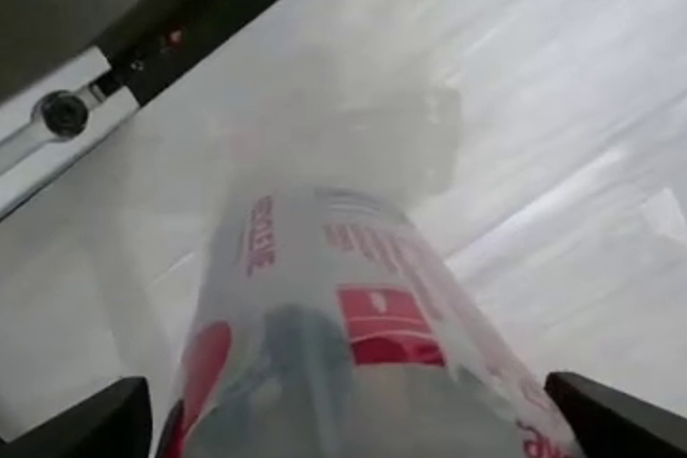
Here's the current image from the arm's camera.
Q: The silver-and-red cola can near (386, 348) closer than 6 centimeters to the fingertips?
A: yes
